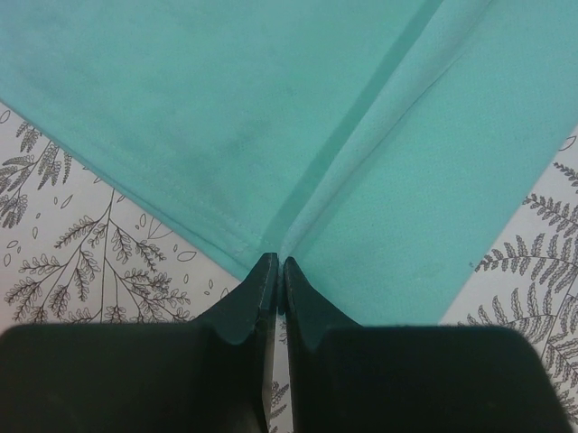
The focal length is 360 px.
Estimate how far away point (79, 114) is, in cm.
17.9
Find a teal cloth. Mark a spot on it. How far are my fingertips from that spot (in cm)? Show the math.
Where the fingertips would meet: at (278, 262), depth: about 14.9 cm
Teal cloth: at (366, 139), depth: about 16.5 cm
Ahead = object depth - fingertip depth = 16.5 - 14.9 = 1.6 cm
Right of the fingertips: about 4.1 cm
Down from the fingertips: about -5.5 cm
Distance = sqrt(ahead^2 + right^2 + down^2) = sqrt(1.6^2 + 4.1^2 + (-5.5)^2) = 7.0 cm
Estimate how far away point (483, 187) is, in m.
0.16
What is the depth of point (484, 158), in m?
0.16
